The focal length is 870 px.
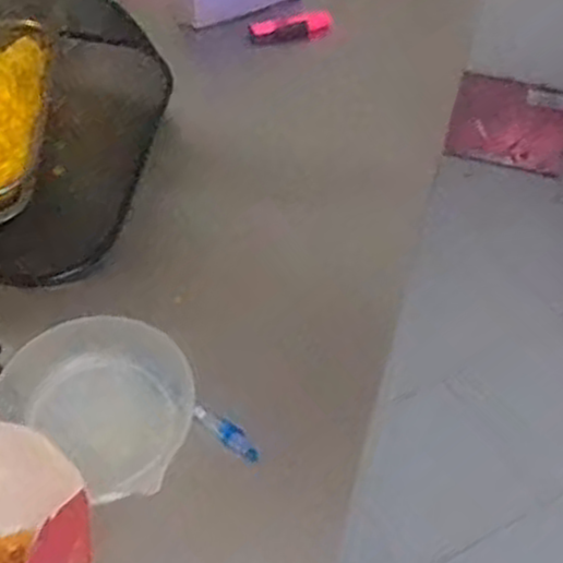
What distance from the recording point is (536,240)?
1185 millimetres

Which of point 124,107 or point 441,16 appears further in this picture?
point 441,16

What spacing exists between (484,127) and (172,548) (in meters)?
0.891

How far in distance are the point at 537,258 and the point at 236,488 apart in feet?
1.831

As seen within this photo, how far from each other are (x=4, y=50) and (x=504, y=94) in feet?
2.731

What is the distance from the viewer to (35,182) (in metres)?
0.763

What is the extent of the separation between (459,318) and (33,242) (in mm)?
562

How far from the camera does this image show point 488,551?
0.927m

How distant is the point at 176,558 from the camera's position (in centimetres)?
86.6

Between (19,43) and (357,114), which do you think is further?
(357,114)

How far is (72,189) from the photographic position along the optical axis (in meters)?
0.775

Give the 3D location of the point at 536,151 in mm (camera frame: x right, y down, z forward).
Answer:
(416, -214, 1406)

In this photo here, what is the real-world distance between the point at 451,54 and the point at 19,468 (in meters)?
0.765

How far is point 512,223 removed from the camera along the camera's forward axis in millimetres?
1219

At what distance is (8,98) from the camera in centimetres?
80.5

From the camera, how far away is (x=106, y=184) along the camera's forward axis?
787 millimetres

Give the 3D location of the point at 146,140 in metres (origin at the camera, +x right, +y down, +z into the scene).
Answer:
(-0.125, -0.132, 0.804)

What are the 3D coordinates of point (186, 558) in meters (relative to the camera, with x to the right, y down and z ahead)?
(-0.094, 0.272, 0.869)

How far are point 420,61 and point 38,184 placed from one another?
0.550 metres

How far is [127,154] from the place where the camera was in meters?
0.791
